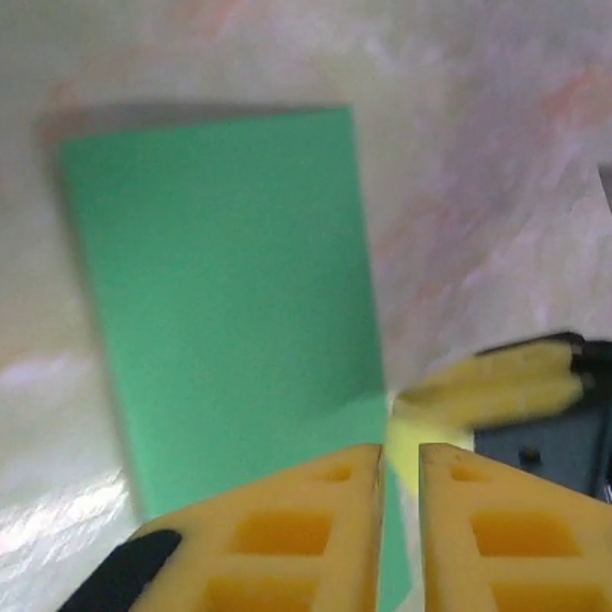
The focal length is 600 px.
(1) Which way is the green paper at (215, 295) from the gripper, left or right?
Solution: left
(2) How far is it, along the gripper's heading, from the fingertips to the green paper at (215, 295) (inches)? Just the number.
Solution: 2.7
